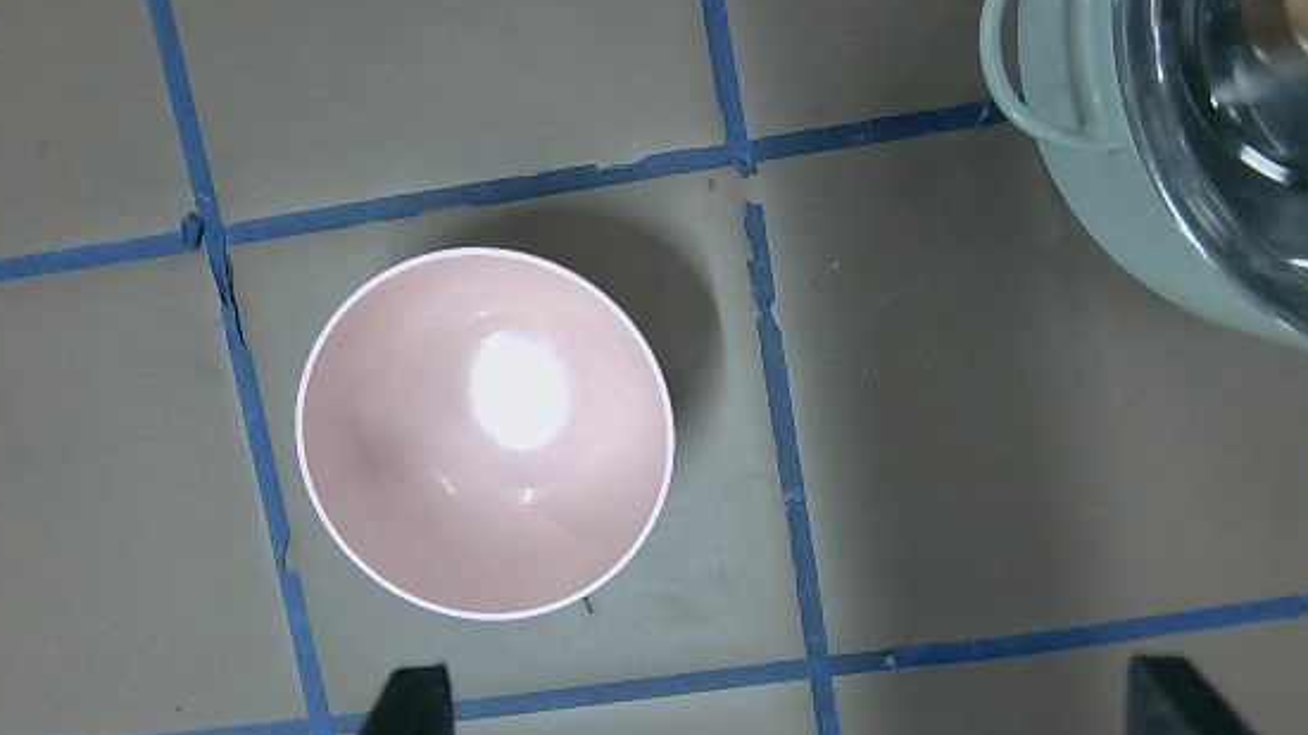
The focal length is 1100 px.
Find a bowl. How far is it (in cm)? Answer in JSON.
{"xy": [486, 417], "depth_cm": 49.3}
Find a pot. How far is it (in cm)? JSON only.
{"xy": [1264, 174], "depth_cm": 41.1}
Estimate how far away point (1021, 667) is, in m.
0.50
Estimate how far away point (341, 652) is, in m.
0.52
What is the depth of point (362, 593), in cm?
51.5
